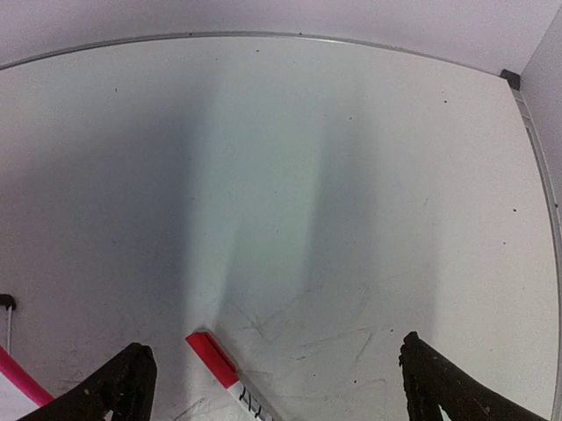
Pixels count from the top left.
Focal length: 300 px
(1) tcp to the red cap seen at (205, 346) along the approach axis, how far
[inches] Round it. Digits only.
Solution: 2
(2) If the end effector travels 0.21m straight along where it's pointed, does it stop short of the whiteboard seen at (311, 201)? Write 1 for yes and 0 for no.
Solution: 0
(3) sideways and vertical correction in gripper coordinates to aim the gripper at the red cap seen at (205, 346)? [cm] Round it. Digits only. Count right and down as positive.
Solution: [-5, 7]
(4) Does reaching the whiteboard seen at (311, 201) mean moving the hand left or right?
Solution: right
